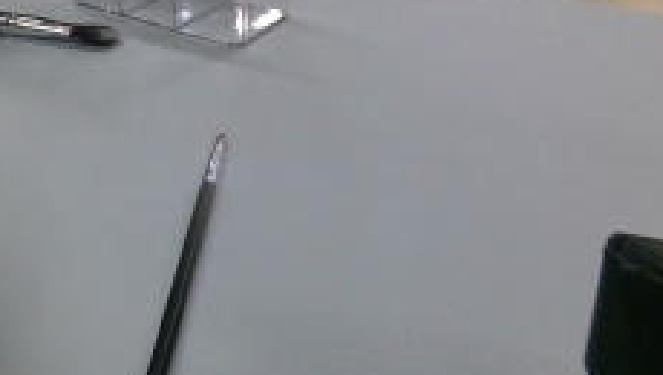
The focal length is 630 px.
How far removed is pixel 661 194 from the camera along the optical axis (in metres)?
0.263

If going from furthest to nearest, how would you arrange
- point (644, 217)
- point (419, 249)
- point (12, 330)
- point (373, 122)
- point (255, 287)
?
1. point (373, 122)
2. point (644, 217)
3. point (419, 249)
4. point (255, 287)
5. point (12, 330)

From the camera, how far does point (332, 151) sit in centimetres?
26.8

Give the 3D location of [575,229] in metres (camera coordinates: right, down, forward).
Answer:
(0.085, 0.015, 0.241)

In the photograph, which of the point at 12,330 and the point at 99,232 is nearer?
the point at 12,330

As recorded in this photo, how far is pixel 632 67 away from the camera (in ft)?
1.146

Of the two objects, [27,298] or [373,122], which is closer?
[27,298]

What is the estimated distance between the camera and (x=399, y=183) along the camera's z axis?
0.832 ft

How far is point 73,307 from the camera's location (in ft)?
0.611

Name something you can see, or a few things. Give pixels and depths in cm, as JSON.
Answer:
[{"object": "thin black liner brush", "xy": [180, 298], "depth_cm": 18.9}]

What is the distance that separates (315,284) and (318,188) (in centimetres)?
5.1

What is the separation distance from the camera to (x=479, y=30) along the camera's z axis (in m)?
0.376

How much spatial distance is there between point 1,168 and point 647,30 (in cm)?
35.2

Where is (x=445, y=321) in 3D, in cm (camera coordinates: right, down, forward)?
(3.4, 4.1, 19.9)

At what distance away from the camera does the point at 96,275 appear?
0.198 m

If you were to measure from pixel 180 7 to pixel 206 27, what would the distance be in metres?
0.019

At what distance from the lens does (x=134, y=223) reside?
0.220 metres

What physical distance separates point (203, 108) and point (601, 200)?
16.8 cm
